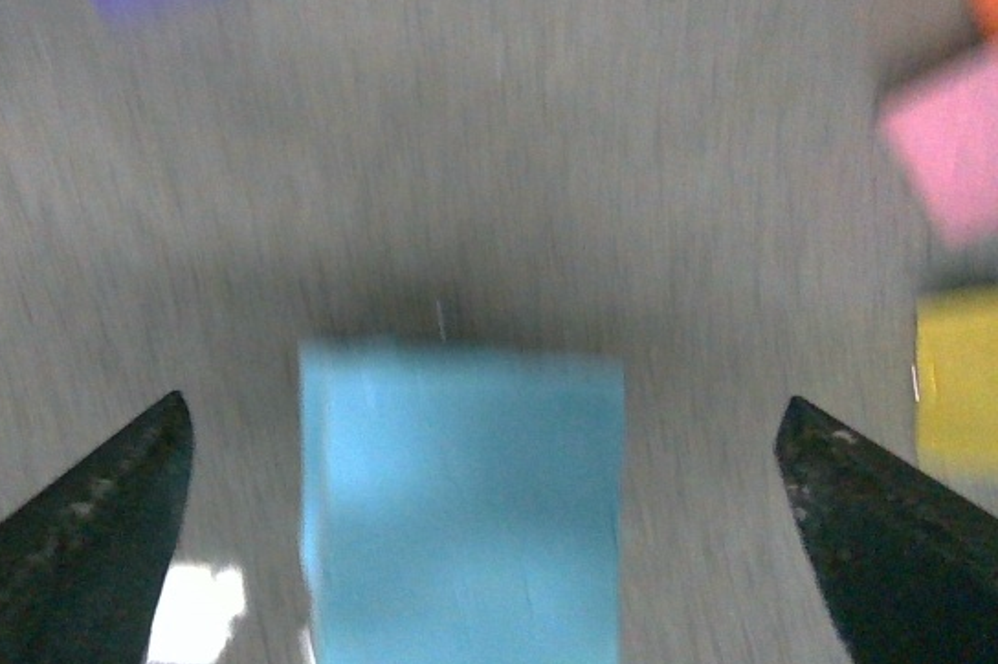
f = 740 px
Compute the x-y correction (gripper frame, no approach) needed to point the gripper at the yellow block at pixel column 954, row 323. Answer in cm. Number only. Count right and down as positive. 21.0, 8.8
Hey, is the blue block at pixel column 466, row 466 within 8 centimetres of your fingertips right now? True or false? True
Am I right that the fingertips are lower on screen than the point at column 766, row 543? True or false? False
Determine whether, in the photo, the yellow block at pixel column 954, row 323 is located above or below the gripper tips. Above
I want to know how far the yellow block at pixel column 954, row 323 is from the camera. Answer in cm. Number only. 29.1
